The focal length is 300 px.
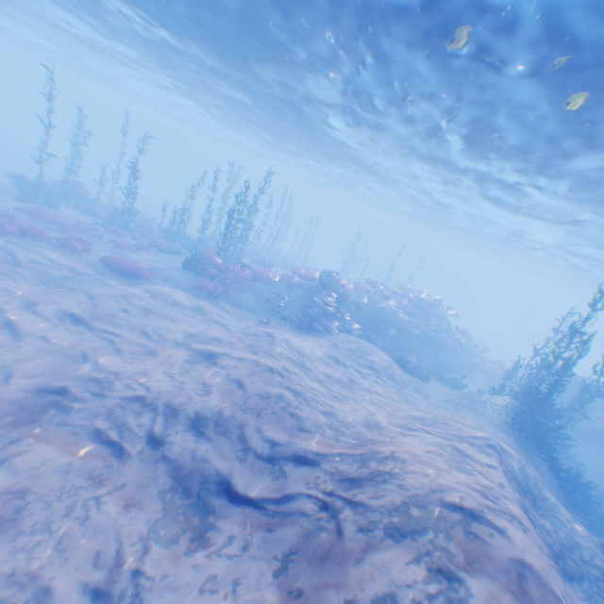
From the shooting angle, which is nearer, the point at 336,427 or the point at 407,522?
the point at 407,522

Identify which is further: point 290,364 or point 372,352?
point 372,352

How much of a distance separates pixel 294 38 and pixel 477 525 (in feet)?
54.5

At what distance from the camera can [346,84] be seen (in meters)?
14.5

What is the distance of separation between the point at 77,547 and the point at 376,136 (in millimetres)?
22325

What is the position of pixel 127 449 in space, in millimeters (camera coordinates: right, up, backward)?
(-3491, -2961, -6055)

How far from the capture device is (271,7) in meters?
11.2

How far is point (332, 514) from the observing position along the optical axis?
199 inches

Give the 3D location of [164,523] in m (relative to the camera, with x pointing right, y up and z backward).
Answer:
(-2.32, -3.73, -5.09)

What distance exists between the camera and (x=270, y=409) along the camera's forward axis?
8055 mm

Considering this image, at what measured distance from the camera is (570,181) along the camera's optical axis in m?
14.6

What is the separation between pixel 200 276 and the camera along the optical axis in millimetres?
18969

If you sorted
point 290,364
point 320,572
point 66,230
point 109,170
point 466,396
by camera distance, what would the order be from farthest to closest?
point 109,170, point 66,230, point 466,396, point 290,364, point 320,572

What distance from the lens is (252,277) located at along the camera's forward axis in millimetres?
20391

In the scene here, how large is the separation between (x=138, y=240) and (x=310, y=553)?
2355 centimetres

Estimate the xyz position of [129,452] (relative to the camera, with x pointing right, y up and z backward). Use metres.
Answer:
(-3.43, -3.00, -6.02)

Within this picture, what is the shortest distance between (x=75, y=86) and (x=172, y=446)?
8904cm

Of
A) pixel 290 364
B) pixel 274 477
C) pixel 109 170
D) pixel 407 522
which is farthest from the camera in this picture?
pixel 109 170

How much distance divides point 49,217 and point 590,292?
2510 inches

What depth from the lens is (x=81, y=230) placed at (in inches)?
769

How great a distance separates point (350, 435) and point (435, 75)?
12.8m

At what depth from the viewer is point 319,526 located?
4906 millimetres

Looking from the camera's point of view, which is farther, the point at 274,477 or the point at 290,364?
the point at 290,364
